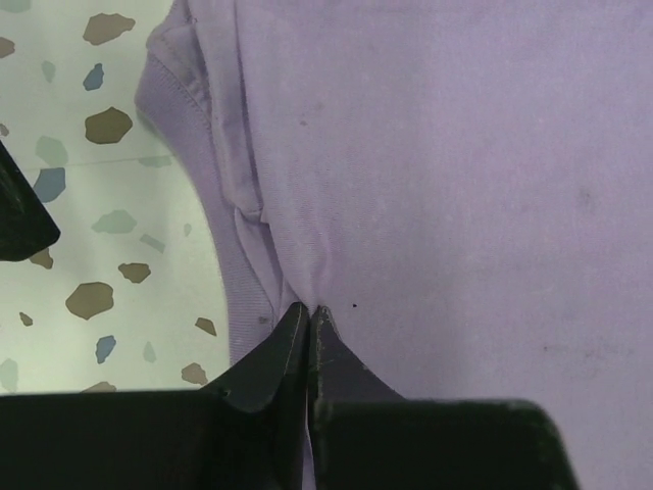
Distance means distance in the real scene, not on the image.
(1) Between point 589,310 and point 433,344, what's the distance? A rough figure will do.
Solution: About 0.06 m.
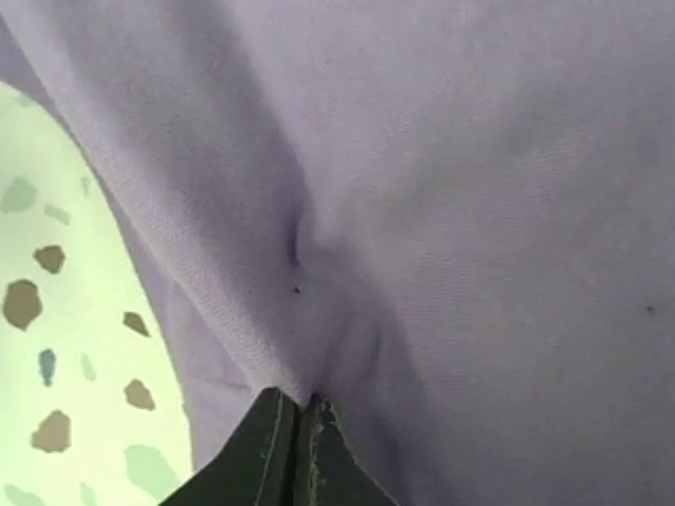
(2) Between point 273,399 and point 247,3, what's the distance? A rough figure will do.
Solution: About 0.09 m.
